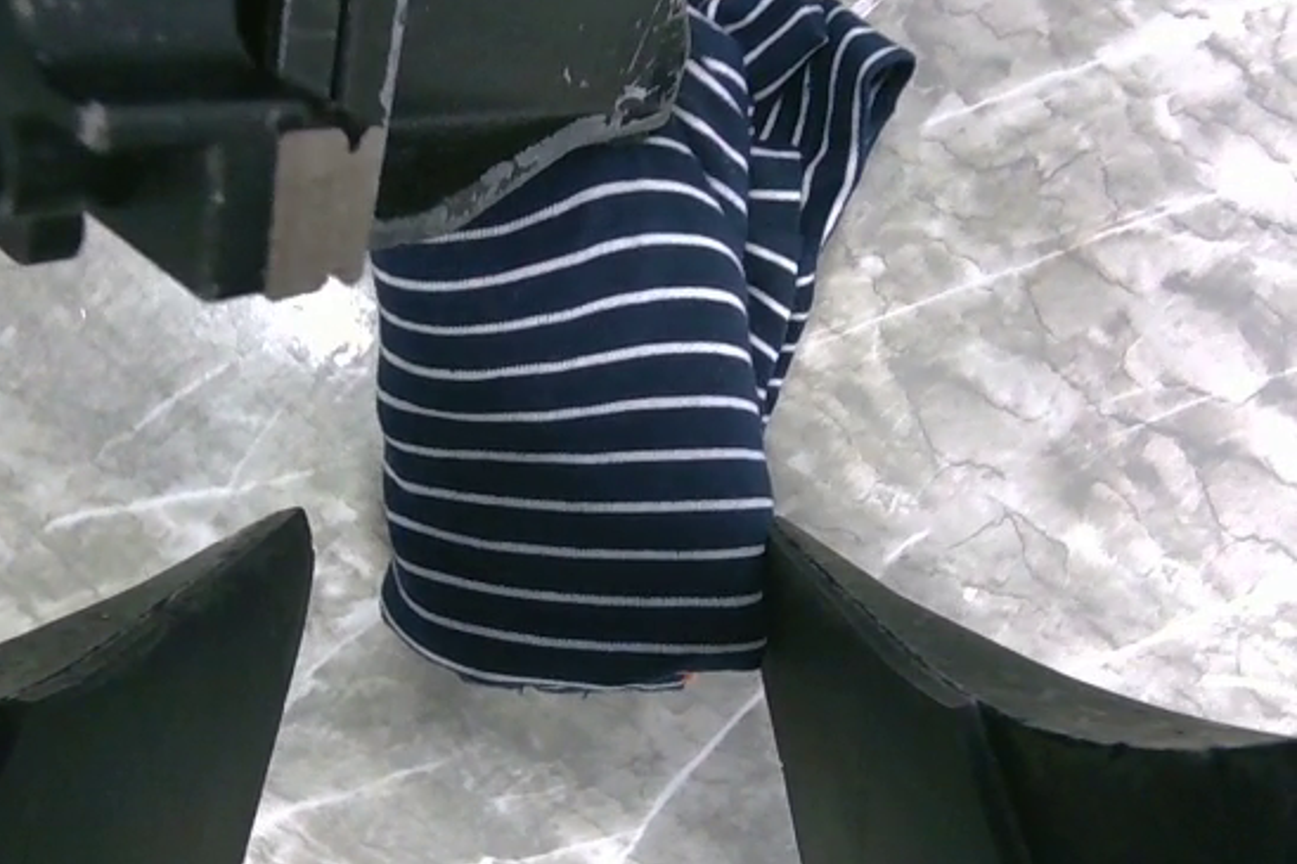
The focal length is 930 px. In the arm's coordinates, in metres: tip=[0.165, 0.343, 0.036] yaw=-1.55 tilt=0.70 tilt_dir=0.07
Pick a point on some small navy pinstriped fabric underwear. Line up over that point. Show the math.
Small navy pinstriped fabric underwear: pixel (590, 346)
Spot straight below the gripper: (525, 539)
Offset right in the picture: about 0.011 m
Offset up in the picture: about 0.033 m
Picture right, in the arm's axes = (cos(yaw), sin(yaw)) = (cos(-1.55), sin(-1.55)) = (0.021, -1.000)
Picture up, in the arm's axes = (-sin(yaw), cos(yaw)) = (1.000, 0.021)
Move = offset right * picture right + offset up * picture up = 0.011 * (0.021, -1.000) + 0.033 * (1.000, 0.021) = (0.033, -0.010) m
Target = tip + move = (0.165, 0.343) + (0.033, -0.010) = (0.198, 0.333) m
Length of the move = sqrt(0.033^2 + (-0.010)^2) = 0.034 m
Lined up to begin with (within 0.02 m)? 0.034 >= 0.02, so no
